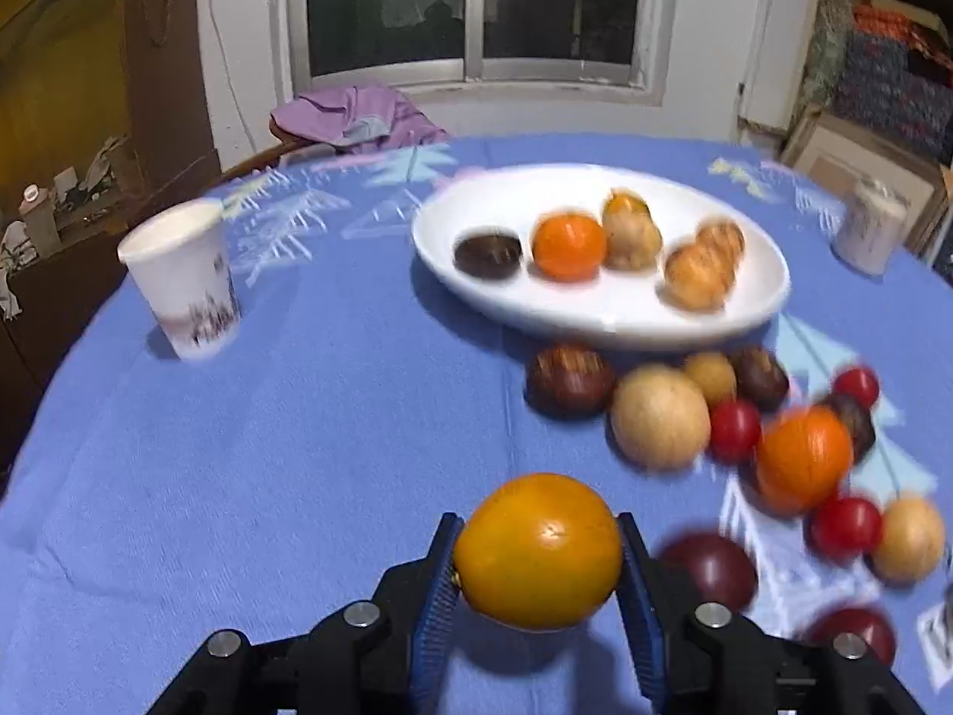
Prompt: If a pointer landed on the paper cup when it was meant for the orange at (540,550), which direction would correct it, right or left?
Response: right

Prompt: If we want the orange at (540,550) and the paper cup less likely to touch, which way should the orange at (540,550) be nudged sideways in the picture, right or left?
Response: right

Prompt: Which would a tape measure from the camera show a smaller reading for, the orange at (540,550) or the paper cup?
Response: the orange

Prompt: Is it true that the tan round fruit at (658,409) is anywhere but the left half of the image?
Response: yes

